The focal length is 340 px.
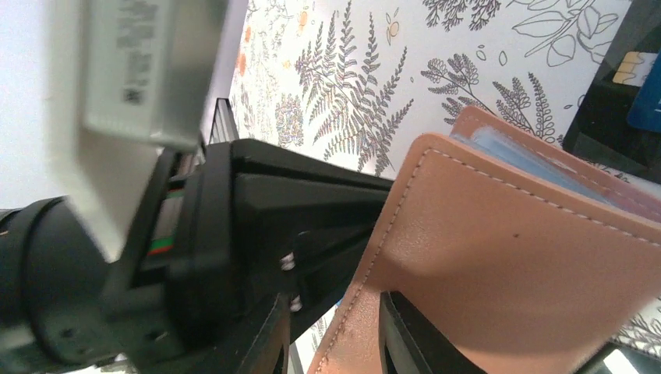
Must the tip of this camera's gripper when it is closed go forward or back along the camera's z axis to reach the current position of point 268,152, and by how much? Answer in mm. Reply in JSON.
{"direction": "forward", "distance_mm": 33}

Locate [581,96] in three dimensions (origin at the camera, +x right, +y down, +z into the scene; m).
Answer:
(0.078, -0.029, 0.103)

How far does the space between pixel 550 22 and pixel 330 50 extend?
154 millimetres

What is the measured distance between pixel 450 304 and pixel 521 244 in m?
0.025

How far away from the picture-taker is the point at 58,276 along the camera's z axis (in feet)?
0.311

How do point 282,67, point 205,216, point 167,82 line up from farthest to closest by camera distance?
point 282,67, point 205,216, point 167,82

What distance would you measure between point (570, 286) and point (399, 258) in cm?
4.2

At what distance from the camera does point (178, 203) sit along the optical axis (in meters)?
0.097

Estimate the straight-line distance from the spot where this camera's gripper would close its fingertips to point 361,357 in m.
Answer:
0.028

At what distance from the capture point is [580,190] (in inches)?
3.74

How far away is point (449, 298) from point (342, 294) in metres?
0.049

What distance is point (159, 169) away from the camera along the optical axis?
4.46 inches

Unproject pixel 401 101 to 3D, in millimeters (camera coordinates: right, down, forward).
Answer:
(36, -46, 174)

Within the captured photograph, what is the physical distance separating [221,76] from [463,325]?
52.4cm

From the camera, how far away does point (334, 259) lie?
13.9 centimetres

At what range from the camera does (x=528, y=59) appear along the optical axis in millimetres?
117

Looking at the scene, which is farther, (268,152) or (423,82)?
(423,82)

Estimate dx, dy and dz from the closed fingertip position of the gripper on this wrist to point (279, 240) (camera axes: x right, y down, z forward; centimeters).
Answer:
(-1.8, -1.9, 0.7)

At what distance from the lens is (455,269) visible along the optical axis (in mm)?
87

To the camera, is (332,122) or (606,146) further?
(332,122)

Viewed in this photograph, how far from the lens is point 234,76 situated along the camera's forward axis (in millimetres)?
475

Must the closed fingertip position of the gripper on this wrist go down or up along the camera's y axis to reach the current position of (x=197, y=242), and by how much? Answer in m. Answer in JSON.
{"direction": "up", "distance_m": 0.021}

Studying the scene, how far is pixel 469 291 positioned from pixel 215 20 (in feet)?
0.289

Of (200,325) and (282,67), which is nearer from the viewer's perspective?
(200,325)

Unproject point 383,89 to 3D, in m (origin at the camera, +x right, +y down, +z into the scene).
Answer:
(0.029, -0.056, 0.187)

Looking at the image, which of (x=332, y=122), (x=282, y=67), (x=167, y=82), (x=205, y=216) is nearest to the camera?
(x=167, y=82)

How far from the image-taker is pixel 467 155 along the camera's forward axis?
0.247 feet
